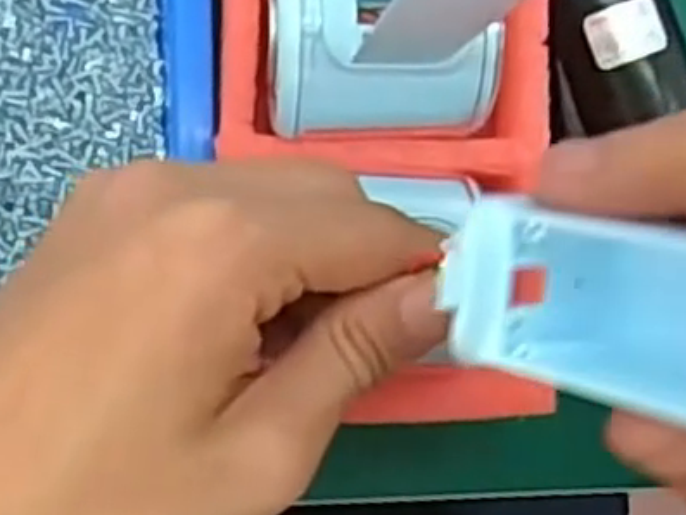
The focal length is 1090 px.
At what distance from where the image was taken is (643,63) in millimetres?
310

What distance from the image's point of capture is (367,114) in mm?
281

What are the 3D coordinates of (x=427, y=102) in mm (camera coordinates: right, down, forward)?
(22, -40, 281)

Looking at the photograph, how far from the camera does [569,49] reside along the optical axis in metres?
0.311

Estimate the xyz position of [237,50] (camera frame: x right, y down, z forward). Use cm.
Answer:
(-2.9, -5.7, 29.8)

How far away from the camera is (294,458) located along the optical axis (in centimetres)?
20.7

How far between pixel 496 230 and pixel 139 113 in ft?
0.562

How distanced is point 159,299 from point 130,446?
26mm

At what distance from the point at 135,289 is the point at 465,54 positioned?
0.119m

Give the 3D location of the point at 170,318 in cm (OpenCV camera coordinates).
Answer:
(-3.0, 1.1, 19.4)

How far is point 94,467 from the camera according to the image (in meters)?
0.196

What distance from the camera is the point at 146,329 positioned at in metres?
0.193

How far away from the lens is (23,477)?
198 mm

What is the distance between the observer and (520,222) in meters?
0.171

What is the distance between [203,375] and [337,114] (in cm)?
10.3

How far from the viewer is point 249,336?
203 mm
